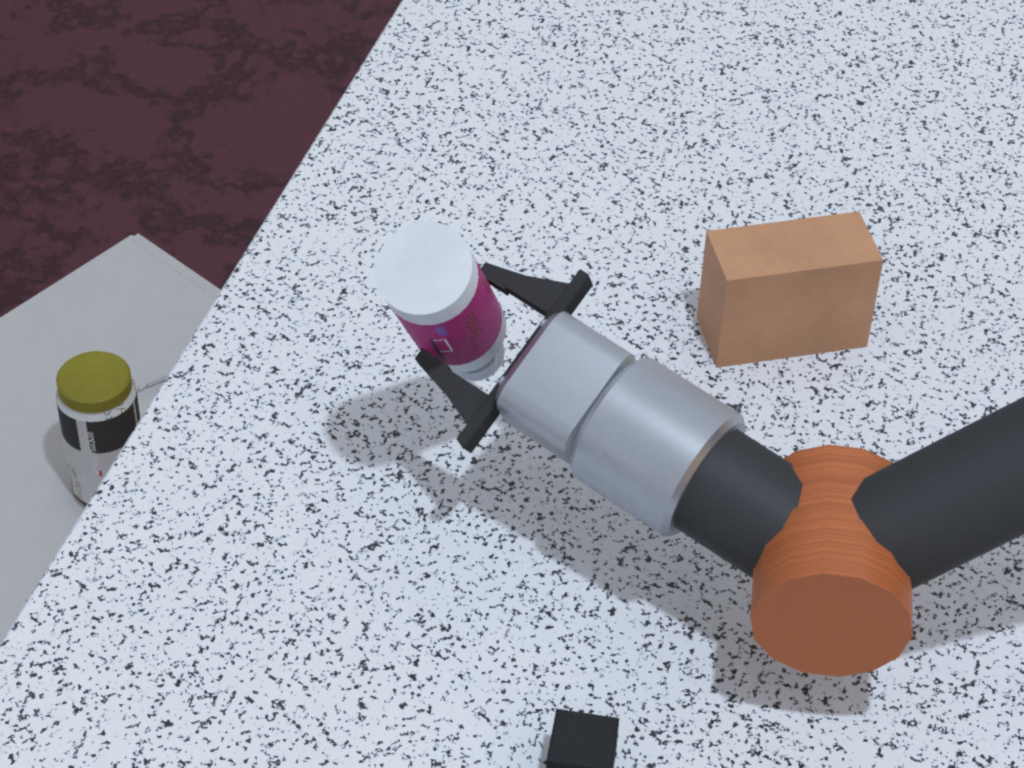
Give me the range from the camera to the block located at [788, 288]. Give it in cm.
117.8
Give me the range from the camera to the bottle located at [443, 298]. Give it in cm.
101.8
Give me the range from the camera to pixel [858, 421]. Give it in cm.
118.4
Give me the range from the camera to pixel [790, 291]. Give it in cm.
118.0
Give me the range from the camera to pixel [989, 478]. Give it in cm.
96.8
